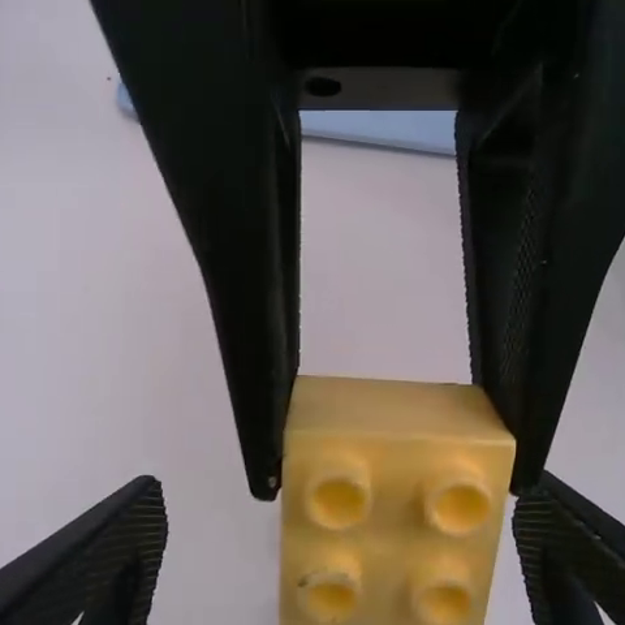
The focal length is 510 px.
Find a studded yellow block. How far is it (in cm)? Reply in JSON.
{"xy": [396, 430], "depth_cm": 7.0}
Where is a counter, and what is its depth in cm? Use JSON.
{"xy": [81, 314], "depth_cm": 35.3}
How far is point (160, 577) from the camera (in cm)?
27.5
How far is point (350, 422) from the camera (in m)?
0.071
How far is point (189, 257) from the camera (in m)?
0.390
